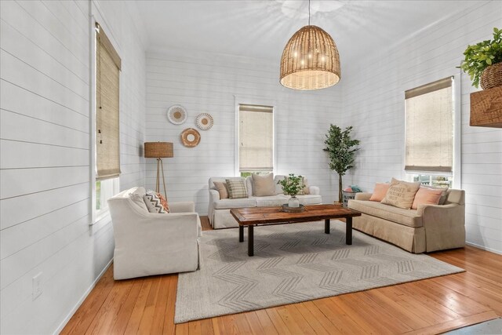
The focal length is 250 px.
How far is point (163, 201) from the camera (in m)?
3.031
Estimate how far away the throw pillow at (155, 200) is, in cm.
276.0
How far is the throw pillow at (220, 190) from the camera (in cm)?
471.9
